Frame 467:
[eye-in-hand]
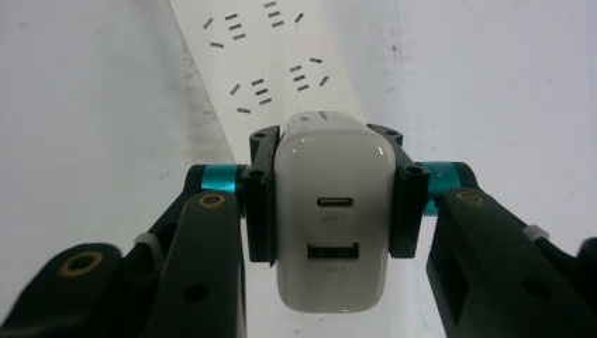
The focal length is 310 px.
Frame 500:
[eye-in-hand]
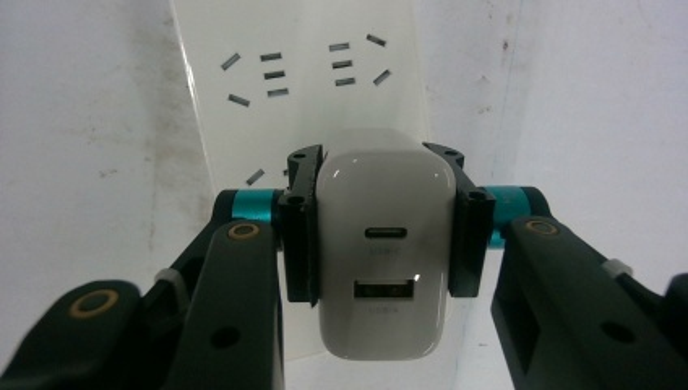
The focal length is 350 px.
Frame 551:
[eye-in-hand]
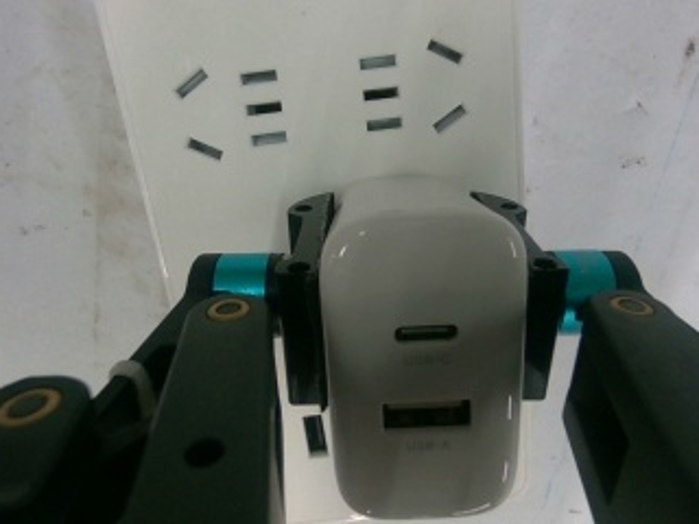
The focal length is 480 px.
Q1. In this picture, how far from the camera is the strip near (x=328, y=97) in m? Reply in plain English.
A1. From where the picture was taken, the strip near (x=328, y=97) is about 0.101 m away.

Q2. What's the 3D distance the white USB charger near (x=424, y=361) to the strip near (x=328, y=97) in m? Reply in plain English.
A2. The white USB charger near (x=424, y=361) and the strip near (x=328, y=97) sit about 0.060 m from each other.

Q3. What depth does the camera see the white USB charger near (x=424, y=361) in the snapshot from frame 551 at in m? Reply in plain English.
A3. The estimated depth of the white USB charger near (x=424, y=361) in the snapshot from frame 551 from the camera is 0.073 m.

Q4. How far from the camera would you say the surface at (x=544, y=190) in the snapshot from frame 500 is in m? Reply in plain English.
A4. From where the picture was taken, the surface at (x=544, y=190) in the snapshot from frame 500 is about 0.184 m away.

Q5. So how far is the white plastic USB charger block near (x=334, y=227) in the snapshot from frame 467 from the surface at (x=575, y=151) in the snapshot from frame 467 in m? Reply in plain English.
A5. In the real scene, the white plastic USB charger block near (x=334, y=227) in the snapshot from frame 467 and the surface at (x=575, y=151) in the snapshot from frame 467 are separated by 0.288 m, point to point.

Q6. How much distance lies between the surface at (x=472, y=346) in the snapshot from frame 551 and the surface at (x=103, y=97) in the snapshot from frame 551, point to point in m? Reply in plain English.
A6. The distance from the surface at (x=472, y=346) in the snapshot from frame 551 to the surface at (x=103, y=97) in the snapshot from frame 551 is 0.118 m.

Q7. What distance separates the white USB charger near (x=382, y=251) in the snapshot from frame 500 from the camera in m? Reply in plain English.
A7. The white USB charger near (x=382, y=251) in the snapshot from frame 500 appears at a camera distance of 0.086 m.

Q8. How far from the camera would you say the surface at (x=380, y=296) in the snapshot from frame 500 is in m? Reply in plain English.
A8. The distance between the lens and the surface at (x=380, y=296) in the snapshot from frame 500 is 0.090 m.

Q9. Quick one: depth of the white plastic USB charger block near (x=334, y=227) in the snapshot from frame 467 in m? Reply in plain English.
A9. The distance from the camera to the white plastic USB charger block near (x=334, y=227) in the snapshot from frame 467 is 0.087 m.

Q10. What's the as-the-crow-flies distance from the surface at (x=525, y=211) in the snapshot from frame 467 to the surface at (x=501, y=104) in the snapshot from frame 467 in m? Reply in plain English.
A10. In the real scene, the surface at (x=525, y=211) in the snapshot from frame 467 and the surface at (x=501, y=104) in the snapshot from frame 467 are separated by 0.091 m, point to point.

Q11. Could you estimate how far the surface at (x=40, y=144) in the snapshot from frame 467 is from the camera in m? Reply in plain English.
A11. The surface at (x=40, y=144) in the snapshot from frame 467 is at a depth of 0.191 m.

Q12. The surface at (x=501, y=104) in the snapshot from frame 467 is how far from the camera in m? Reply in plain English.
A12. The camera is separated from the surface at (x=501, y=104) in the snapshot from frame 467 by 0.249 m.

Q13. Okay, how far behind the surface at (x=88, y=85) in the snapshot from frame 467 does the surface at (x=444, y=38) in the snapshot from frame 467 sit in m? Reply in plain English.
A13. Seen from the camera, the surface at (x=444, y=38) in the snapshot from frame 467 lies further off than the surface at (x=88, y=85) in the snapshot from frame 467 by about 0.044 m.

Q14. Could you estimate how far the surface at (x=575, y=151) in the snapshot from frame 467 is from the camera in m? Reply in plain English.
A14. From the lens, the surface at (x=575, y=151) in the snapshot from frame 467 is about 0.261 m away.

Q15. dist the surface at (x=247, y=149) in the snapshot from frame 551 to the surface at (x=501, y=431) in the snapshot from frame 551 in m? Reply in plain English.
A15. A string stretched from the surface at (x=247, y=149) in the snapshot from frame 551 to the surface at (x=501, y=431) in the snapshot from frame 551 would measure 0.076 m.

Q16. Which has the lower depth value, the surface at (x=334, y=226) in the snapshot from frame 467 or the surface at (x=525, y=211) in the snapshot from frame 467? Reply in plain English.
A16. The surface at (x=334, y=226) in the snapshot from frame 467 and the surface at (x=525, y=211) in the snapshot from frame 467 differ in depth, and the closer of them is the surface at (x=334, y=226) in the snapshot from frame 467.

